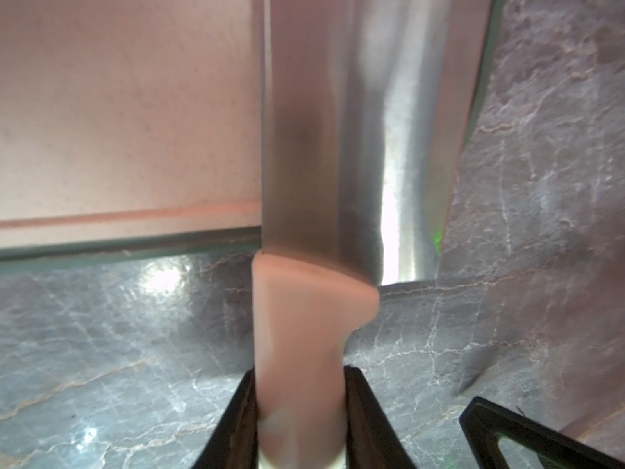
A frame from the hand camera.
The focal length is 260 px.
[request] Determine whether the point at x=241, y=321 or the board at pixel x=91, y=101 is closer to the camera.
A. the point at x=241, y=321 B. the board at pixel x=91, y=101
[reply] B.
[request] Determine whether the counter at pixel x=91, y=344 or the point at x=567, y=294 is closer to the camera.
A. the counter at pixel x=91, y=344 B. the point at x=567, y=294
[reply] A.
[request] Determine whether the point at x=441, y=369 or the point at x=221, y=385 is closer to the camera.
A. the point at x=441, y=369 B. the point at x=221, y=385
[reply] B.
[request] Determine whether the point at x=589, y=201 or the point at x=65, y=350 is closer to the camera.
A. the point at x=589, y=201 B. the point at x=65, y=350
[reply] B.
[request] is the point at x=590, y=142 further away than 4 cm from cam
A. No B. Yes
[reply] B.
